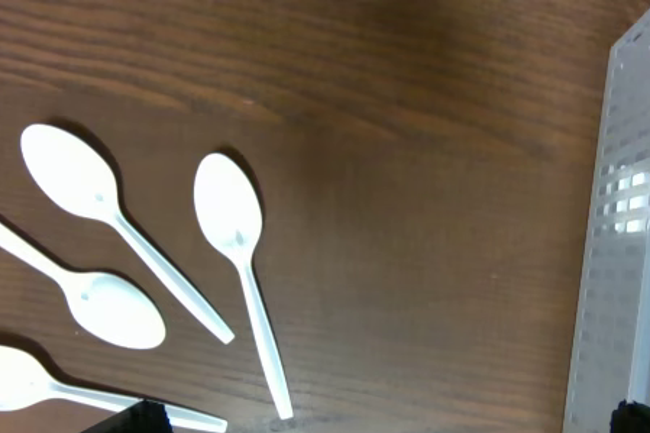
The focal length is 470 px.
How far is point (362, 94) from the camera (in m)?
0.305
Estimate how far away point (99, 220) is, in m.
0.286
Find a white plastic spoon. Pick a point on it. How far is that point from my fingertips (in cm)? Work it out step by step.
Where the fingertips would meet: at (380, 428), depth ≈ 9.5 cm
White plastic spoon: at (71, 173), depth ≈ 28.0 cm
Forward = object depth - fingertip depth = 28.0 - 9.5 = 18.5 cm
Right of the fingertips ≈ -18.7 cm
Down from the fingertips ≈ -8.7 cm
Total distance = √(forward² + right² + down²) = √(18.5² + (-18.7)² + (-8.7)²) = 27.7 cm
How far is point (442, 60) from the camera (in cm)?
31.0
